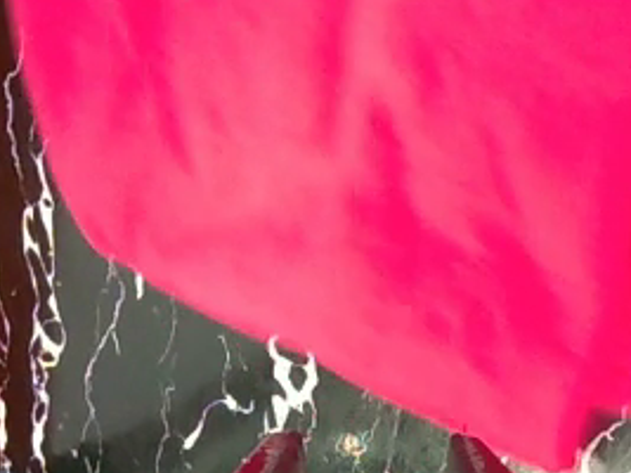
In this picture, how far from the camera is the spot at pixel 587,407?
0.264 m.
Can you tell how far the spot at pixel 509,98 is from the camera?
0.258 m.
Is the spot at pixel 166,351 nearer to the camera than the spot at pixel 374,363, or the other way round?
The spot at pixel 374,363.
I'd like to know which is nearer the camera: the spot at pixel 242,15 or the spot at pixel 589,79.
The spot at pixel 589,79.
